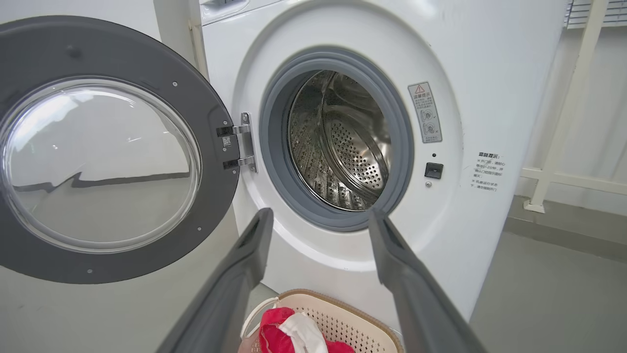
(1) Checking: how far is the open door at <215, 162> from my camera right now? [inches] Just the number.
Solution: 20.7
(2) Pick the farther one: the point at <224, 94> or the point at <133, 297>.
Solution: point at <133, 297>
(3) What's the camera depth reading for the drum at <343, 142>? [inches] Just the number.
Solution: 31.3
